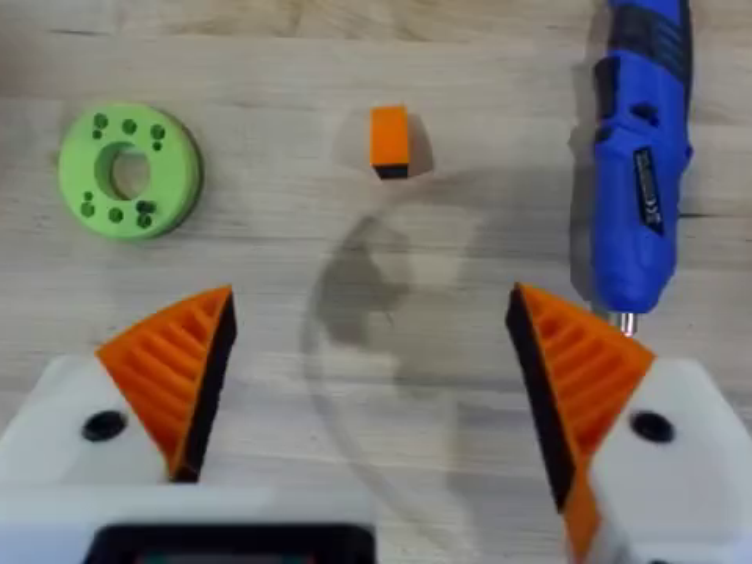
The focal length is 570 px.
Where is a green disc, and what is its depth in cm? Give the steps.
Location: (118, 127)
Edges: (58, 171), (201, 171)
Apparent span = 201 - 58 = 143 px
Actual span ≈ 9.2 cm
Depth = focal length · actual span / apparent span = 570 · 9.2 / 143 = 36.7 cm
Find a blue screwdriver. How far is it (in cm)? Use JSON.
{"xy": [644, 69], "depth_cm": 32.5}
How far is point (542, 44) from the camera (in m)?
0.363
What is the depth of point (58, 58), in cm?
38.8
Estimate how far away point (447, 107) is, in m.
0.371
